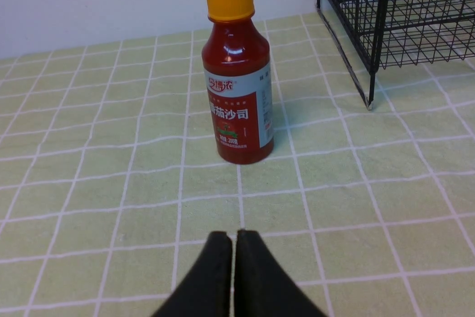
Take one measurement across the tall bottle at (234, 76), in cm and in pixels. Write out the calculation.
Physical size ≈ 4.9 cm
Opposite edges: (206, 78), (271, 74)
Apparent size = √((271 - 206)² + (78 - 74)²) = 65 px
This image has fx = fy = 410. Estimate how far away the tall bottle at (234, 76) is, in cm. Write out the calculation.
Depth = focal length · physical size / apparent size = 410 · 4.9 / 65 = 30.9 cm
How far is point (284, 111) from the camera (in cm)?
39.7
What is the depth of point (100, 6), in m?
0.54
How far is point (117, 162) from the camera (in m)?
0.37
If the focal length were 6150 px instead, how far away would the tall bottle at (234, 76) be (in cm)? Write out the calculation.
Depth = focal length · physical size / apparent size = 6150 · 4.9 / 65 = 463.6 cm
